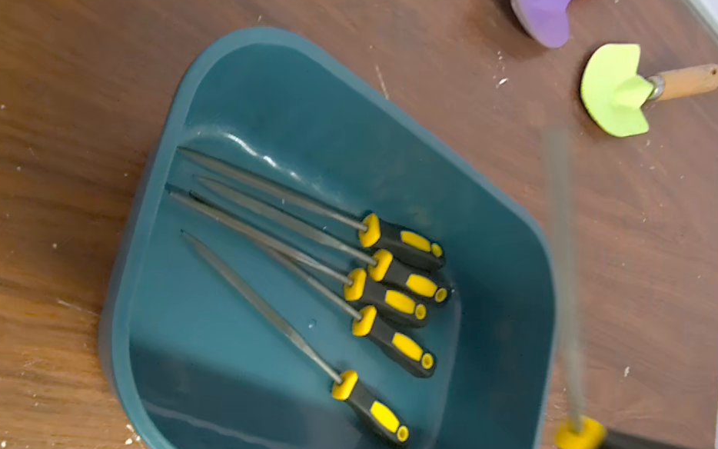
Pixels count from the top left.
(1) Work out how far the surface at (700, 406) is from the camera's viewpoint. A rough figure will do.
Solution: about 652 mm
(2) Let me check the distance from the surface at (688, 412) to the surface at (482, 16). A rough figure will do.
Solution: about 467 mm
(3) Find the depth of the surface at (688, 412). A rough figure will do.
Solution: about 628 mm
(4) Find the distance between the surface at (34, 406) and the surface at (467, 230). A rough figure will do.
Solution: about 251 mm
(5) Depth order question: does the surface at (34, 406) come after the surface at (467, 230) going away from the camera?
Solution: nope
